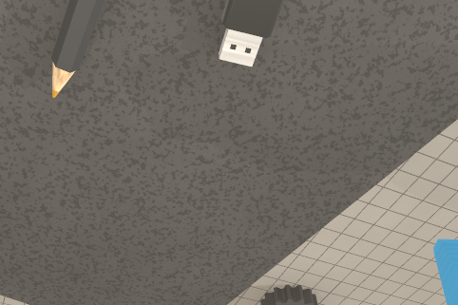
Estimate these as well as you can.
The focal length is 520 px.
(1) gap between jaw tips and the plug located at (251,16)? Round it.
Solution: 8 centimetres from the fingertips.
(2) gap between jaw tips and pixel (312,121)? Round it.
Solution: 10 centimetres from the fingertips.
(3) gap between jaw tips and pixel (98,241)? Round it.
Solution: 14 centimetres from the fingertips.
